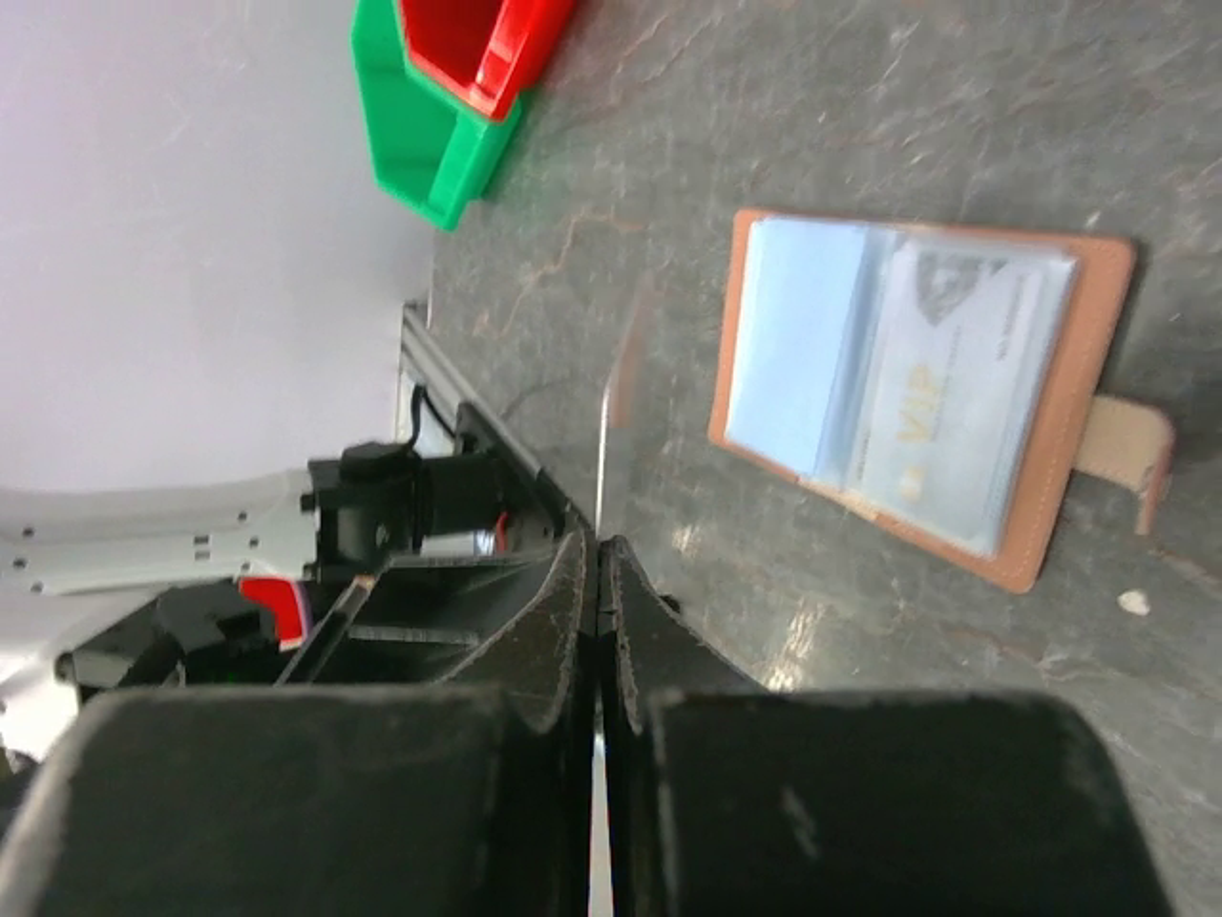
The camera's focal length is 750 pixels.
Compared with the right side of the image, does the left side show less or more of the credit card at pixel (969, 310)?
less

Which border of the image, right or left, is farther from the credit card at pixel (969, 310)?
left

